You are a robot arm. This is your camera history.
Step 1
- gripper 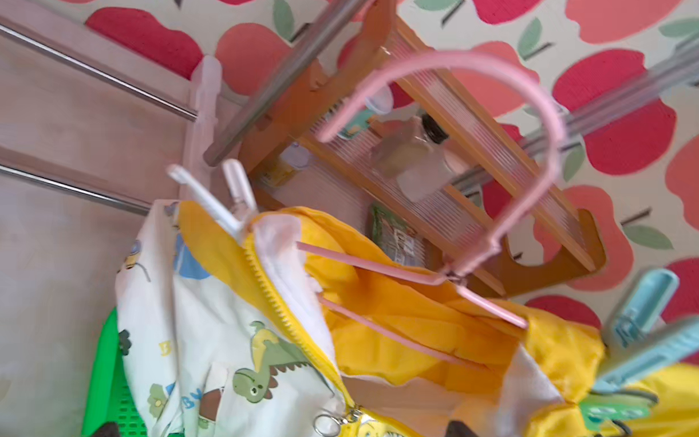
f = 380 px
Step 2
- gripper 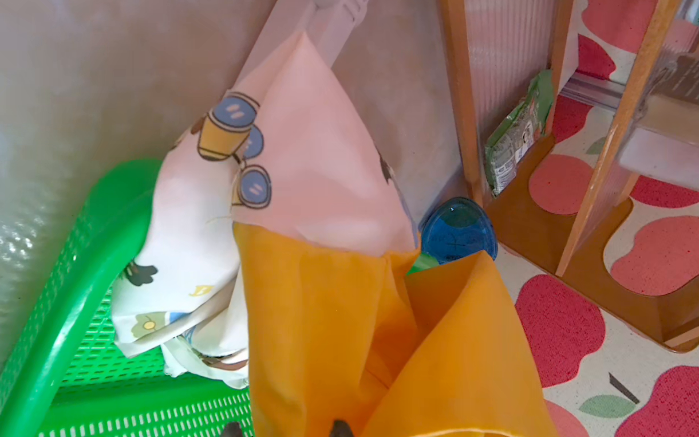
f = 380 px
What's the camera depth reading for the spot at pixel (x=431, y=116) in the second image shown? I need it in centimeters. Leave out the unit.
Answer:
43.7
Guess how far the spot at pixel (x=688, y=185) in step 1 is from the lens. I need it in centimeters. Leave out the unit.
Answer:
70.0
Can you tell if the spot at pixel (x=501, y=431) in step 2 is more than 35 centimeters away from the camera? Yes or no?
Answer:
no
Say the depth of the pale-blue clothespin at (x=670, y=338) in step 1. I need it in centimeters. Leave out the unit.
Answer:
17.2
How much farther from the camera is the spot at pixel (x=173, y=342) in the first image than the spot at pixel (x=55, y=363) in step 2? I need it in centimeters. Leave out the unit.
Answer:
17.5
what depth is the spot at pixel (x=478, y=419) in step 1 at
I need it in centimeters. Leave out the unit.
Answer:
21.6
